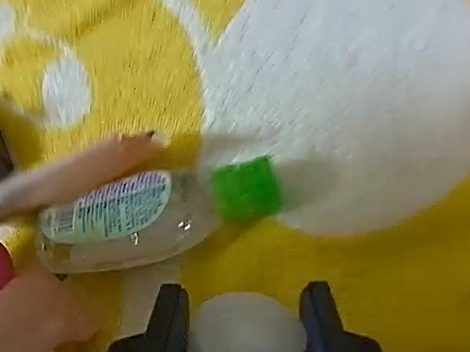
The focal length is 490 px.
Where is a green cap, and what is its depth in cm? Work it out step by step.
Location: (244, 191)
Opposite edges: (214, 199), (277, 182)
Span in pixels = sqrt((277 - 214)^2 + (199 - 182)^2) = 65 px
Real span ≈ 2.3 cm
Distance from the camera = focal length * real span / span in pixels = 490 * 2.3 / 65 = 17.3 cm
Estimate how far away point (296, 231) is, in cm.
18.5
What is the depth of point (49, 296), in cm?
16.1
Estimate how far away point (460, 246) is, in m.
0.169
